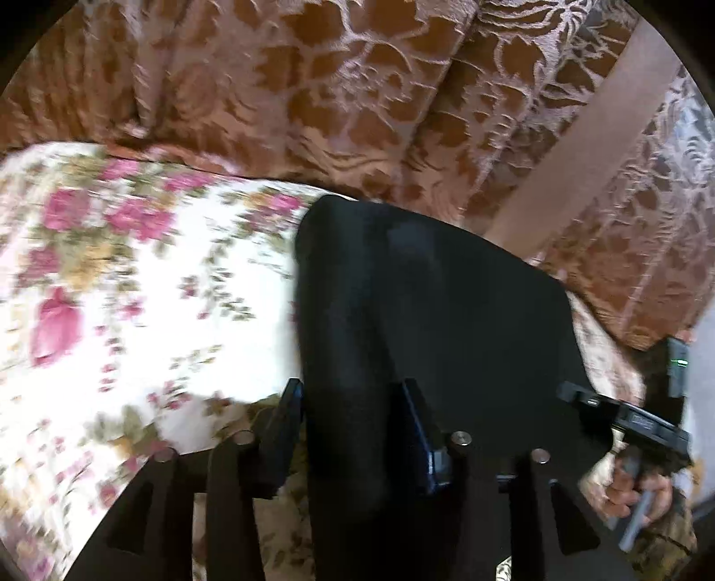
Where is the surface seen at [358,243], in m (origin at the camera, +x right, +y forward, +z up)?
(0.004, 0.141, 0.035)

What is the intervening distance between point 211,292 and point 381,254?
0.113 meters

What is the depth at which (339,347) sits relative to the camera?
111 millimetres

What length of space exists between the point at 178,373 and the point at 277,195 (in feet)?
0.647

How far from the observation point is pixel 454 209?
31.6 centimetres

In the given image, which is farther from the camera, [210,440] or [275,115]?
[275,115]

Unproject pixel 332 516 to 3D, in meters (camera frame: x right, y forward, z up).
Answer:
(-0.007, 0.080, -0.075)

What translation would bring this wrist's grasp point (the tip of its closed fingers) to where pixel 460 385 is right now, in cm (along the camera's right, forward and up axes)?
(5.8, 0.3, -0.4)

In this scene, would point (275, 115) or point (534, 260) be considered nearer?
point (275, 115)

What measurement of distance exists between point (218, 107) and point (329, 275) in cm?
23.4

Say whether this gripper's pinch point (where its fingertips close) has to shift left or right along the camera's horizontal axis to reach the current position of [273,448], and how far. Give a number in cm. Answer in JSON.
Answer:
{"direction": "left", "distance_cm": 2.3}

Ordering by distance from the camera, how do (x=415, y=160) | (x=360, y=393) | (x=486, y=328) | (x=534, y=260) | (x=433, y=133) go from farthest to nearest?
(x=534, y=260) > (x=415, y=160) > (x=433, y=133) > (x=486, y=328) > (x=360, y=393)

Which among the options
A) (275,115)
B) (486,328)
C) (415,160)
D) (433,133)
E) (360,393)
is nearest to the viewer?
(360,393)

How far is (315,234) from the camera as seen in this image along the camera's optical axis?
5.79 inches

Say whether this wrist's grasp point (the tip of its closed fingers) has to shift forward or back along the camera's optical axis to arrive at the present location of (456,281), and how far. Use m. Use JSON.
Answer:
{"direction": "forward", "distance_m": 0.027}

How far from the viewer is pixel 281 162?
26.6cm

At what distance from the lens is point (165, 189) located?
20.3cm

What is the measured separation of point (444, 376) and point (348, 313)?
5.9 centimetres

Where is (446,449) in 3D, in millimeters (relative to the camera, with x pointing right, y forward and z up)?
(27, 69, -40)

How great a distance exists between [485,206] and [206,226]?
1.176ft

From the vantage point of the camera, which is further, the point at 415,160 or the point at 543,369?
the point at 415,160

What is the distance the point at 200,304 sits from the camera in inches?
6.22

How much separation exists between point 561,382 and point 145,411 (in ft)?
0.975

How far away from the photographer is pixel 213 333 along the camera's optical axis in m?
0.151

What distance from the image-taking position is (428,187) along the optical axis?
1.035ft

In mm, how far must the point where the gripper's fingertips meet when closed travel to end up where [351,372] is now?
27

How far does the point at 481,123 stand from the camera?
0.208 m
